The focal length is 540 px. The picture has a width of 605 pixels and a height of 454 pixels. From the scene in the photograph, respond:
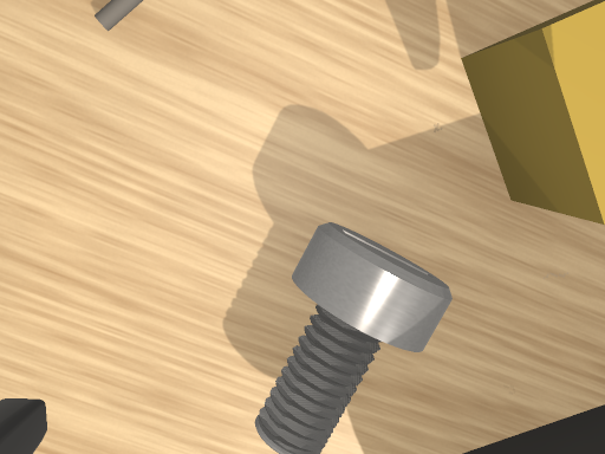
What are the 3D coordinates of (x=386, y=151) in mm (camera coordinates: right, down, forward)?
(24, -21, 153)

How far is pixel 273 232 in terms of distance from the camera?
154 millimetres

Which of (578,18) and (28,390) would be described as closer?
(578,18)

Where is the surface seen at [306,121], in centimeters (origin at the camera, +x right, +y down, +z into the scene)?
(0.1, -2.9, 14.9)

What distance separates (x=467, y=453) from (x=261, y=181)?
0.346 feet

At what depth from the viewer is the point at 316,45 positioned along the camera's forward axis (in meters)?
0.146

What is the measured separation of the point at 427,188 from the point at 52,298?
0.110 metres

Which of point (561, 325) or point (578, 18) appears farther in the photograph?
point (561, 325)

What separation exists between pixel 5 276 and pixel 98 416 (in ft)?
0.158

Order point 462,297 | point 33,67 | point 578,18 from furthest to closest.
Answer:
point 462,297
point 33,67
point 578,18

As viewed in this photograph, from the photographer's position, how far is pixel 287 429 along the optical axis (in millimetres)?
134

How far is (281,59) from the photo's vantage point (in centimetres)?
14.6

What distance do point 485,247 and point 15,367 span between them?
0.139m

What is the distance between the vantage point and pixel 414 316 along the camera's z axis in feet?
0.401

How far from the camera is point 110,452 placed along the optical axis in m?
0.161

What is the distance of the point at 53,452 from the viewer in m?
0.159

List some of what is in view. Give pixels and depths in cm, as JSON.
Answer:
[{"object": "bolt", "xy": [339, 347], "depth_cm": 13.4}, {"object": "cube", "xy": [548, 111], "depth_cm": 11.8}]

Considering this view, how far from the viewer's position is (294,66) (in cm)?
14.7
